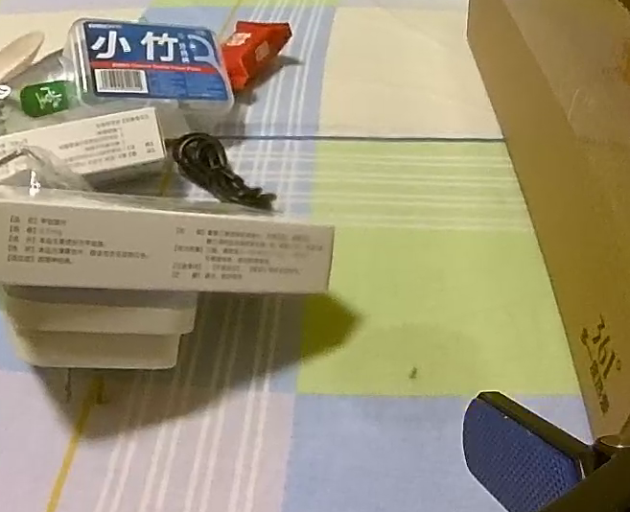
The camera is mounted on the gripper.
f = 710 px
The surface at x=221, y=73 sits 375 mm from the camera.
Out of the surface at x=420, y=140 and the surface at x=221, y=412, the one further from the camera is the surface at x=420, y=140.
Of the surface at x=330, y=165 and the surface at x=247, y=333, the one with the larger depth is the surface at x=330, y=165.
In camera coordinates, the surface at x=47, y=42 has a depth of 479 mm.
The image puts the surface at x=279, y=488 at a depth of 228 mm.
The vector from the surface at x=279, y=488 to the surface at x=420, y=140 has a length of 220 mm.
